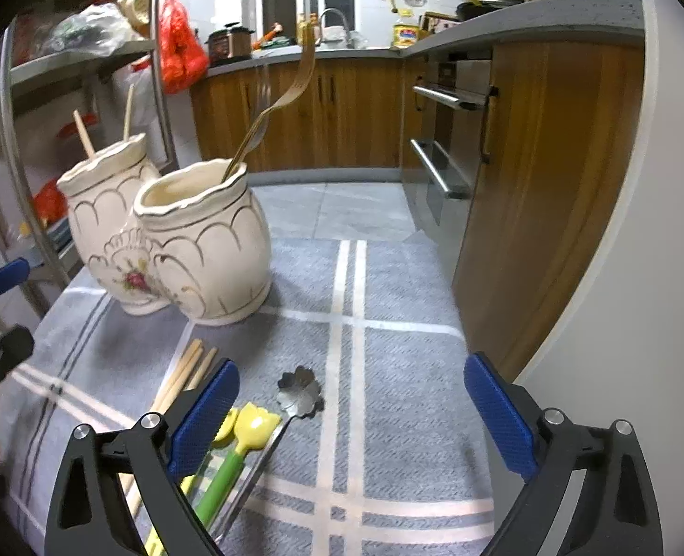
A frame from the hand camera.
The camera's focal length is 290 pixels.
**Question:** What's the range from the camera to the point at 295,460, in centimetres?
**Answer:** 12.3

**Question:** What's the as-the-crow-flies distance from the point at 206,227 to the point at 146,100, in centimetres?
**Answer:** 111.9

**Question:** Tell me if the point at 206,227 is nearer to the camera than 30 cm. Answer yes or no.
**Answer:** Yes

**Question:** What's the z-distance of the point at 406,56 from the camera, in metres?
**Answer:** 0.990

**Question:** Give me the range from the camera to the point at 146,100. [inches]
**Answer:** 29.5

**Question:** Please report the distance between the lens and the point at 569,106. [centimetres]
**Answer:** 20.0

